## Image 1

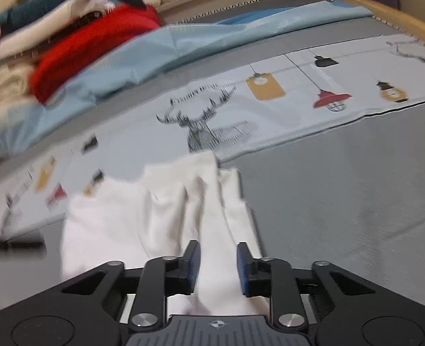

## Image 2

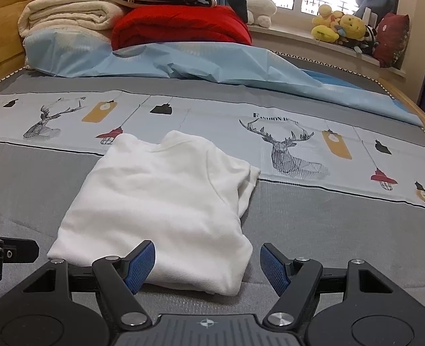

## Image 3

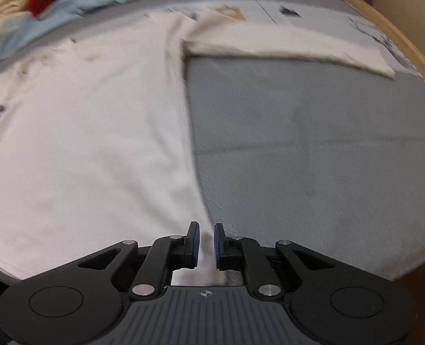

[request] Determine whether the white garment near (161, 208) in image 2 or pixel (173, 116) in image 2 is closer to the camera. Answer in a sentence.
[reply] The white garment near (161, 208) in image 2 is nearer the lens.
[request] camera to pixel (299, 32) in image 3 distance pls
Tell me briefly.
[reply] About 38.1 centimetres.
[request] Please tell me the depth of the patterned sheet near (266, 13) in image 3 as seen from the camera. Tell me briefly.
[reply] Depth: 42.7 centimetres.
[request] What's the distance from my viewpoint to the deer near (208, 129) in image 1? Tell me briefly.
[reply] Estimated at 45.3 centimetres.
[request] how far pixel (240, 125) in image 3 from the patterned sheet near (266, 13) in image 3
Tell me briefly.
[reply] Straight line: 40.2 centimetres.
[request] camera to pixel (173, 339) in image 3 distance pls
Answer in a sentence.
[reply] I'd say 3.8 centimetres.
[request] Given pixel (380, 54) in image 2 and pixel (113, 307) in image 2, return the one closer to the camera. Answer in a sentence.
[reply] Pretty sure it's pixel (113, 307) in image 2.
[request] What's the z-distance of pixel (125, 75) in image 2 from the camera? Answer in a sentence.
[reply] The depth is 84.2 centimetres.
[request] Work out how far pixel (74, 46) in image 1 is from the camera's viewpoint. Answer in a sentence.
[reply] Pixel (74, 46) in image 1 sits about 71.5 centimetres away.
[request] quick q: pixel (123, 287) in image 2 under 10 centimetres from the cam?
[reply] Yes.
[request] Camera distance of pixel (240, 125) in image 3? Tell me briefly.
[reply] Estimated at 26.3 centimetres.
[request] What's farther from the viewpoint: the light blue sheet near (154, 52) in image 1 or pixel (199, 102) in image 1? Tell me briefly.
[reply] Farther: the light blue sheet near (154, 52) in image 1
